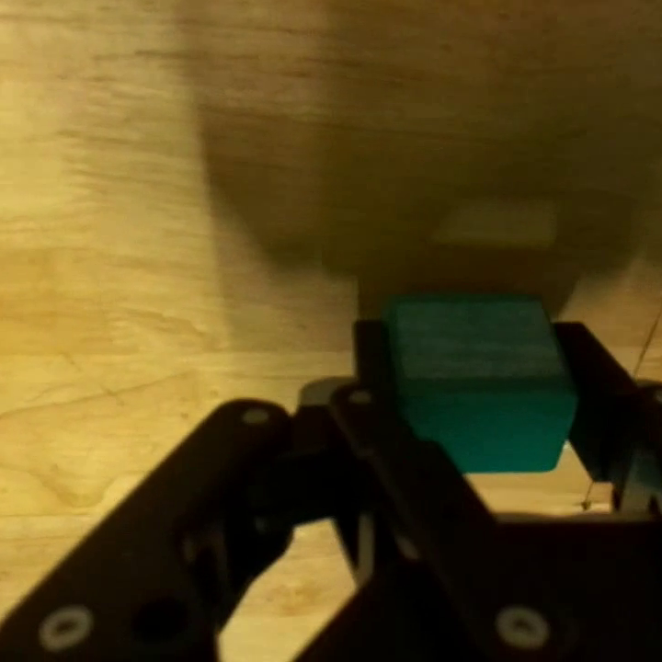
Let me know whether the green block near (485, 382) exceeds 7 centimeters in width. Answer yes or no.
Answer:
no
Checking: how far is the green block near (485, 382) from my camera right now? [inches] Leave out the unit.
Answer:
5.2
